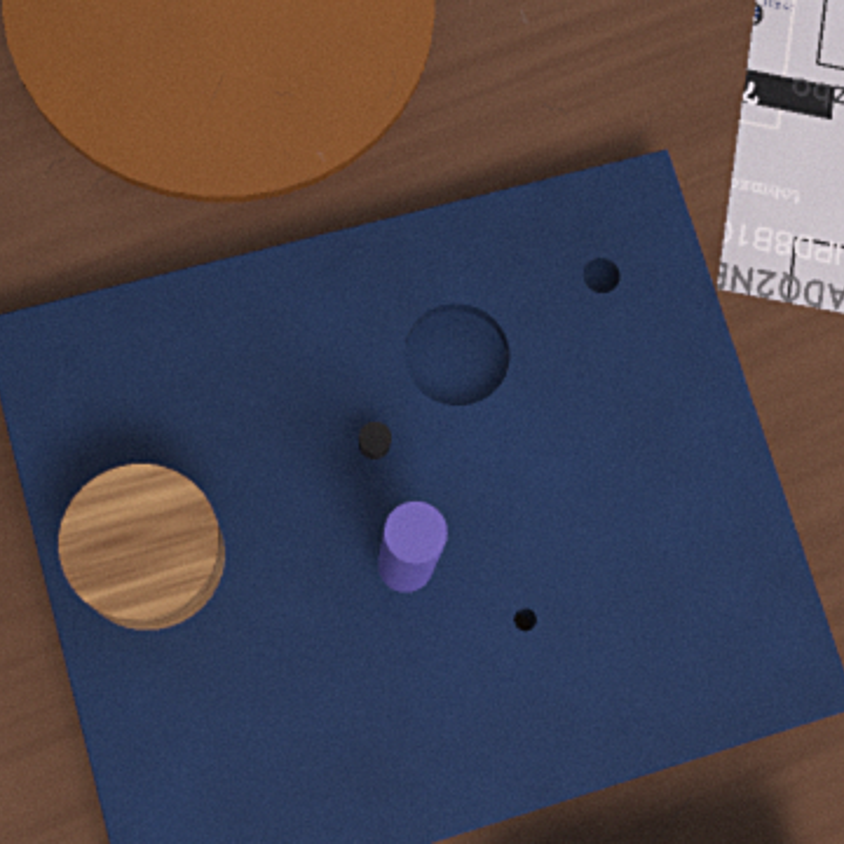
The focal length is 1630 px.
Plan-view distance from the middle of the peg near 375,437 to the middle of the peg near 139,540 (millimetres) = 52
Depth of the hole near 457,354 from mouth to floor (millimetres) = 5
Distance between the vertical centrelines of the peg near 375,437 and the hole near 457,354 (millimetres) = 27
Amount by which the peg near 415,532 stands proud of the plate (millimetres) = 42
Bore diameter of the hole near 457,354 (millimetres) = 23
